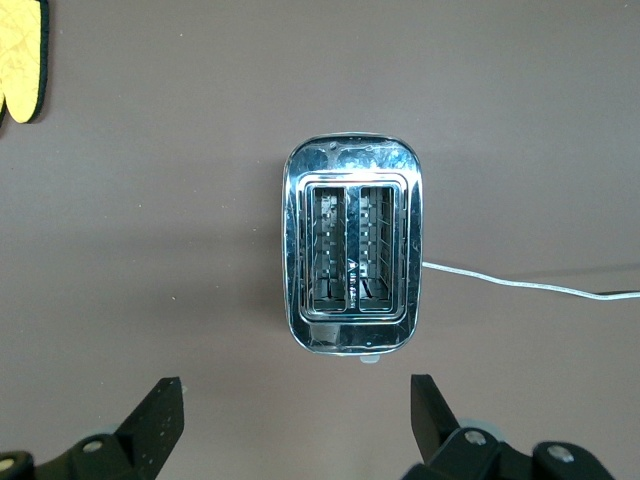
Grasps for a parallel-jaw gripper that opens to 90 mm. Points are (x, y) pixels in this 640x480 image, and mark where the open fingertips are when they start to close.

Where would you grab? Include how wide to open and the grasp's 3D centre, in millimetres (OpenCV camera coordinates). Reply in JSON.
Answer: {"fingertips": [[264, 242], [334, 253]], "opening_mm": 83, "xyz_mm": [-27, 8, 456]}

